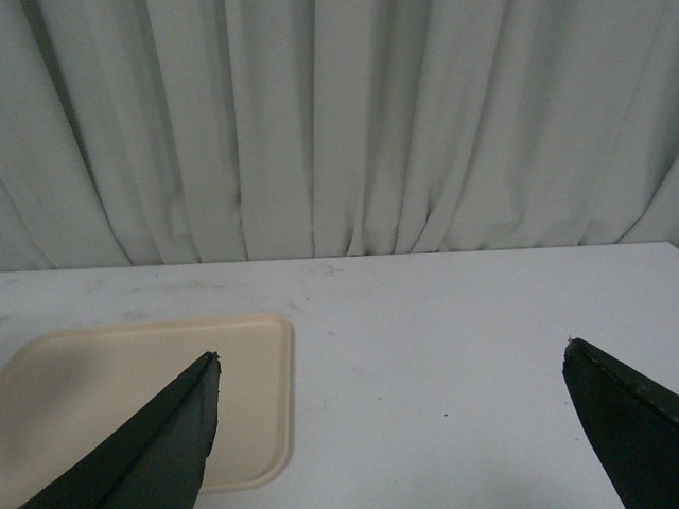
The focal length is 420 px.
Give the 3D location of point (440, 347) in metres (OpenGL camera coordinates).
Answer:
(0.114, -0.100, -0.479)

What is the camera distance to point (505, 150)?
0.550 metres

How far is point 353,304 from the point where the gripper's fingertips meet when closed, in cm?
45.1

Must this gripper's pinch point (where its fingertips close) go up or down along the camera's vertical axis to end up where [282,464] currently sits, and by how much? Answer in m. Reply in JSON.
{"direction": "down", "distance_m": 0.150}

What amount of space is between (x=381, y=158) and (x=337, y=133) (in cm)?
7.4

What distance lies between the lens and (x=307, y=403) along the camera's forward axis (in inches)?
16.33

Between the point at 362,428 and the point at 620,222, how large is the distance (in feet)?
1.707

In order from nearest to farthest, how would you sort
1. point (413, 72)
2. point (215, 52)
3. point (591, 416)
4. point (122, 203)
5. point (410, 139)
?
point (591, 416) < point (215, 52) < point (413, 72) < point (410, 139) < point (122, 203)

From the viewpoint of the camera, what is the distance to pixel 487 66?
479 mm

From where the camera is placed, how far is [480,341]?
0.485 m

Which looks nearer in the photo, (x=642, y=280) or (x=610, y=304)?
(x=610, y=304)

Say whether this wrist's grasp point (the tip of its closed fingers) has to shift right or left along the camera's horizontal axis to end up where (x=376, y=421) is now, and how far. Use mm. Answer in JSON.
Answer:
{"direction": "right", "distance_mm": 26}

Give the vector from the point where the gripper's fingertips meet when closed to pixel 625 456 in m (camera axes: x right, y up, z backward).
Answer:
(0.045, -0.014, 0.023)

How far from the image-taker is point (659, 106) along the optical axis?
528mm

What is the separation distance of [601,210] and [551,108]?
0.198 metres

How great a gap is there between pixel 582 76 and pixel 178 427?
58.0cm

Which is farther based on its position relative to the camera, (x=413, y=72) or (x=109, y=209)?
(x=109, y=209)

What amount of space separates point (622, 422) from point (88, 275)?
2.274 ft

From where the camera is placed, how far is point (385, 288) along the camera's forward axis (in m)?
0.578

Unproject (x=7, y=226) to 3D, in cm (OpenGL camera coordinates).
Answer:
(-46.6, 4.7, -58.6)

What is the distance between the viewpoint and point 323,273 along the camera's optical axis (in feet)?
2.015

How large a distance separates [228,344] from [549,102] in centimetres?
48.5

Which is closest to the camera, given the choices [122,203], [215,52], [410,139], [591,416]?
[591,416]

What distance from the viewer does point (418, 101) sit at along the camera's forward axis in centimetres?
50.1

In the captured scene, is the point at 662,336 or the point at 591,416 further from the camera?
the point at 662,336

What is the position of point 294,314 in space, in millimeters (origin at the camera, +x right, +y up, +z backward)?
(-58, -69, -534)

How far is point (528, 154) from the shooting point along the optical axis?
562 millimetres
